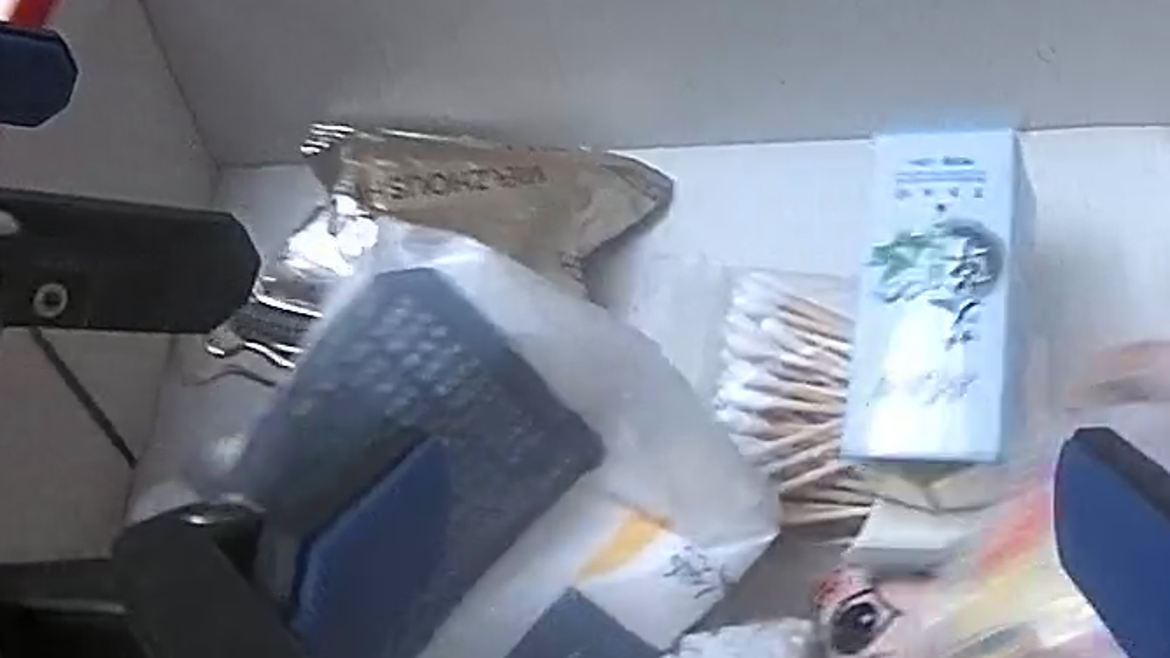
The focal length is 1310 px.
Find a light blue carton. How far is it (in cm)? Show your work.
Location: (936, 293)
Edge pixels: (859, 288), (1018, 305)
Apparent size = sqrt((1018 - 859)^2 + (305 - 288)^2) = 160 px
Actual size: about 3.1 cm
Distance = focal length * actual size / apparent size = 1310 * 3.1 / 160 = 25.4 cm
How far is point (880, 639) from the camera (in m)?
0.23
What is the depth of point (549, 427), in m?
0.22
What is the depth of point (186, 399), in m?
0.31
